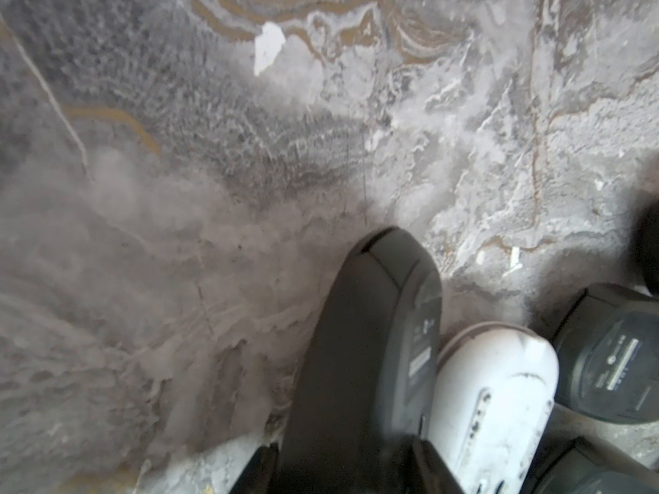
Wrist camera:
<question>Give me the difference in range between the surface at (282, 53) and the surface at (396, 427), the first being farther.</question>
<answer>2.2 centimetres</answer>
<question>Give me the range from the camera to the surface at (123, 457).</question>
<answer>9.0 centimetres</answer>
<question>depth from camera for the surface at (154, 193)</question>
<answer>8.4 centimetres</answer>
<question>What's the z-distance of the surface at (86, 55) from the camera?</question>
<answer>7.5 centimetres</answer>
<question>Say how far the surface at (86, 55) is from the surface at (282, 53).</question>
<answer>4.2 centimetres</answer>
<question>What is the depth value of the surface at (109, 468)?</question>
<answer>8.9 centimetres</answer>
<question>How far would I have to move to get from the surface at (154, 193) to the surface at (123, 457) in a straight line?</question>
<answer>6.6 centimetres</answer>
